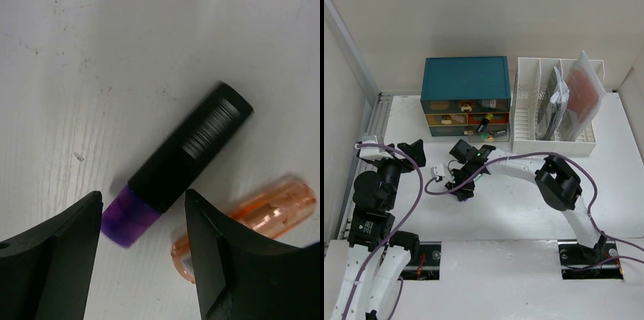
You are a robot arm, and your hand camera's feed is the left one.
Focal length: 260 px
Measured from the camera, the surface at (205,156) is 13.6 cm away.
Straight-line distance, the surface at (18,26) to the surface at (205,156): 12.7 cm.
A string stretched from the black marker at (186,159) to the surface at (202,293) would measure 6.2 cm.
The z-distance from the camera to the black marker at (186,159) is 13.6 cm.
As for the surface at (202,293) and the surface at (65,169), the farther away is the surface at (65,169).
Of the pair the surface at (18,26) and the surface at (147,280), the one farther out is the surface at (147,280).
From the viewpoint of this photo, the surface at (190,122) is 13.7 cm away.
